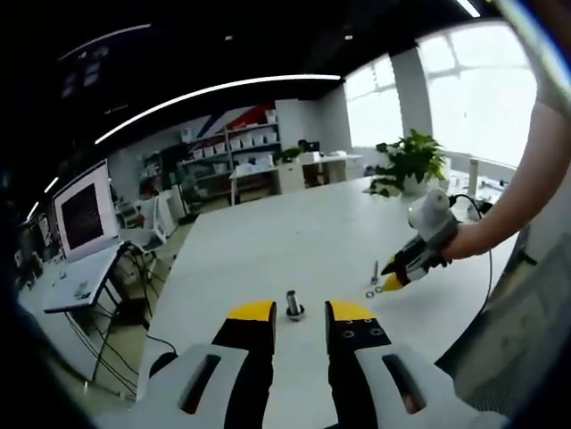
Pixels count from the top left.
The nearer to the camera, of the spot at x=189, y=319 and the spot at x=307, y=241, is the spot at x=189, y=319.
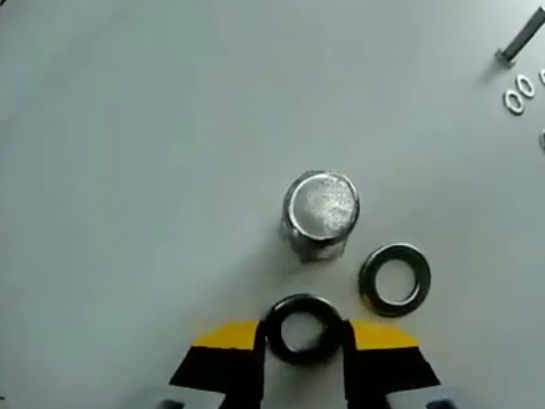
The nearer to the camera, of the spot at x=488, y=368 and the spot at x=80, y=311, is the spot at x=488, y=368.
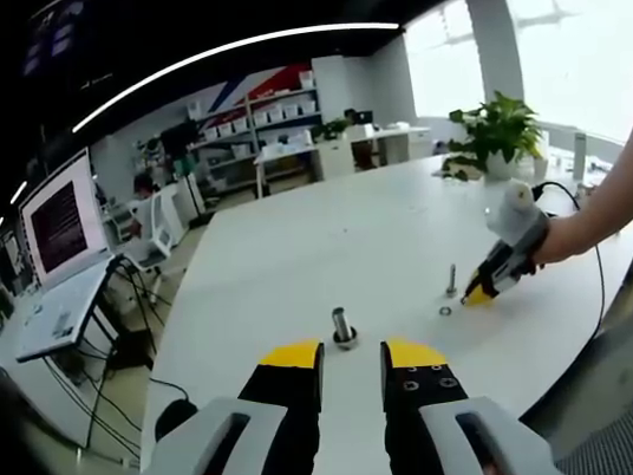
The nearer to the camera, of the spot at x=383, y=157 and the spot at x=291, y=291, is the spot at x=291, y=291.
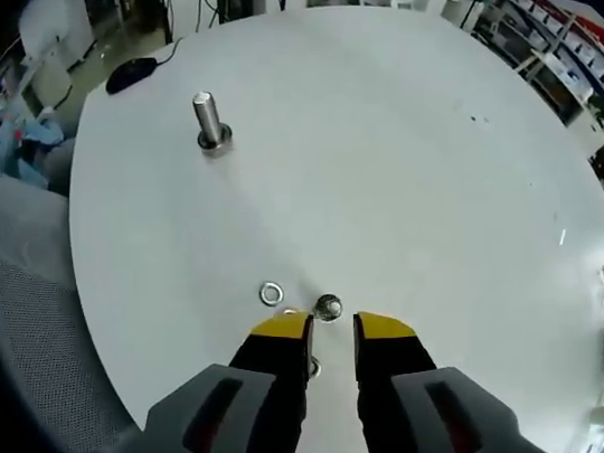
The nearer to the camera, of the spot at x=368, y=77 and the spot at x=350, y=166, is the spot at x=350, y=166.
